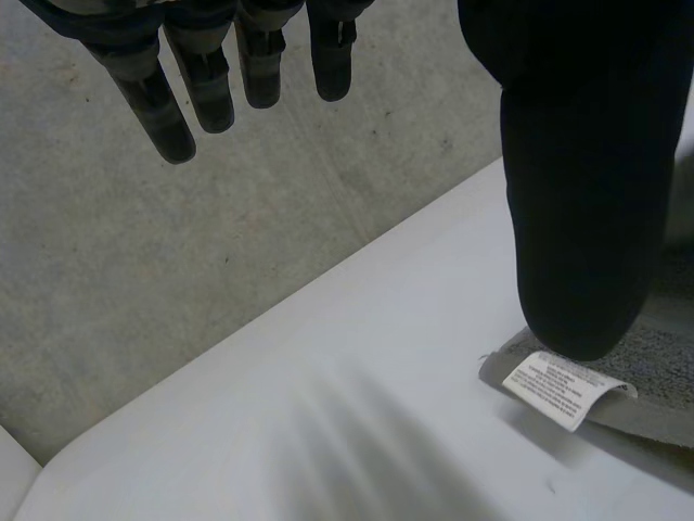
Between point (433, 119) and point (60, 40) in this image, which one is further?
point (433, 119)

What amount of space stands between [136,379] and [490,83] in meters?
0.76

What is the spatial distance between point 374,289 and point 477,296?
159 millimetres

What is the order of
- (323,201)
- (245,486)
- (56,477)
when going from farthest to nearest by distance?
(323,201) > (56,477) > (245,486)

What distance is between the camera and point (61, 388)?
0.58 metres

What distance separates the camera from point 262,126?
0.63 metres

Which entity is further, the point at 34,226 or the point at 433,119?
the point at 433,119

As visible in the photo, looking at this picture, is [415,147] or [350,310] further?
[415,147]

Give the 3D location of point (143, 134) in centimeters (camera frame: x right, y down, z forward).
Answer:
(-28.0, -17.8, 58.0)

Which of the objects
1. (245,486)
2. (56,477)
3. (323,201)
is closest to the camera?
(245,486)

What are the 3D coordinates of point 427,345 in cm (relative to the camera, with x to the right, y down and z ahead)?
(7.7, 7.9, 41.1)

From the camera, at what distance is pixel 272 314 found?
645 millimetres

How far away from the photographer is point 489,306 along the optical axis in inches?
16.30

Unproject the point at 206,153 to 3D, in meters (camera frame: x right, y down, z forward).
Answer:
(-0.203, -0.159, 0.610)

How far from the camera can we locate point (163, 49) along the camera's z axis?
1.888 ft

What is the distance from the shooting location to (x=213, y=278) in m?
0.64

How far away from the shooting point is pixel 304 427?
1.282 feet

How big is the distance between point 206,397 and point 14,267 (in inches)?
12.09

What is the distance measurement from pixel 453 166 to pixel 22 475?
30.37 inches

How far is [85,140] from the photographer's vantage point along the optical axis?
0.56 metres

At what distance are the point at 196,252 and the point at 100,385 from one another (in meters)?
0.23

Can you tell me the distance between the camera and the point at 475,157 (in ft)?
2.52

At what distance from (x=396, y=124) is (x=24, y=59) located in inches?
20.31
